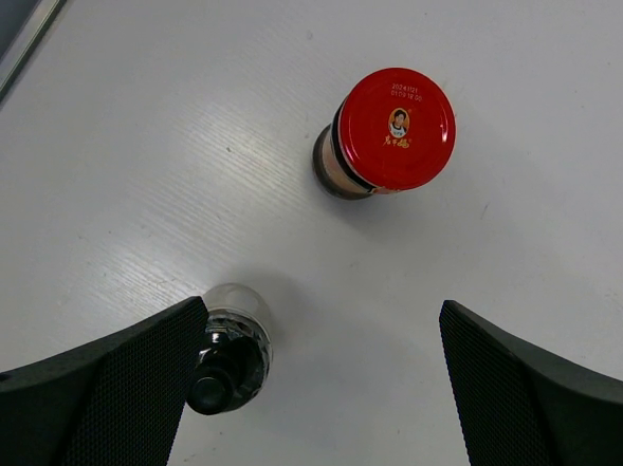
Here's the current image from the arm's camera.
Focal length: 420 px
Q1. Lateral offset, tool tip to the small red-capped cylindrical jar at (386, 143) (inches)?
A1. 1.2 inches right

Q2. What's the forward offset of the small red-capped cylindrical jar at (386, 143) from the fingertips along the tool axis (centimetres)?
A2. roughly 10.7 centimetres

